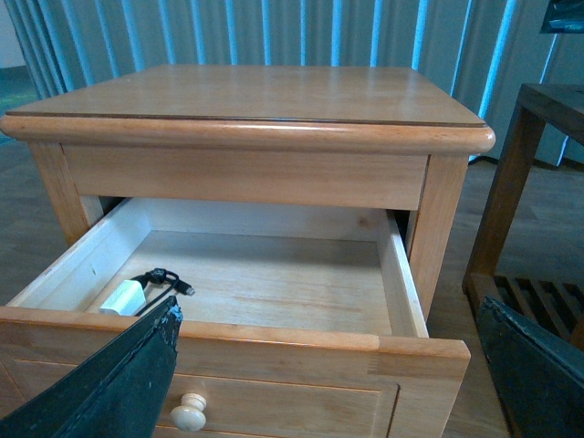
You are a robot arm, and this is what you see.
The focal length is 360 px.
Question: Vertical offset of the small round pale knob w.r.t. gripper axis, gripper frame. Reply in plain English.
Answer: The TCP, moving up or down in the tool frame to center on the small round pale knob, needs to go 17.3 cm down.

Question: Aligning with the drawer @ [305, 342]. Lateral correction? Vertical correction? Reply in plain English.
Answer: The lateral and vertical move bringing the gripper in line with the drawer @ [305, 342] is 0.0 cm left and 11.1 cm down.

Question: how far forward along the approach axis is the drawer @ [305, 342] relative to the finger tips
Reply in plain English.
Answer: The forward distance from the fingertips along the gripper's pointing direction to the drawer @ [305, 342] is 8.6 cm.

Question: Do I correct left or right to get aligned with the small round pale knob? Reply in plain English.
Answer: Relative to my fingers, the small round pale knob is on my left.

Question: If we only count the gripper's forward direction, how far is the small round pale knob from the fingertips? Reply in plain English.
Answer: The fingertips would draw even with the small round pale knob after a forward move of 7.5 cm.

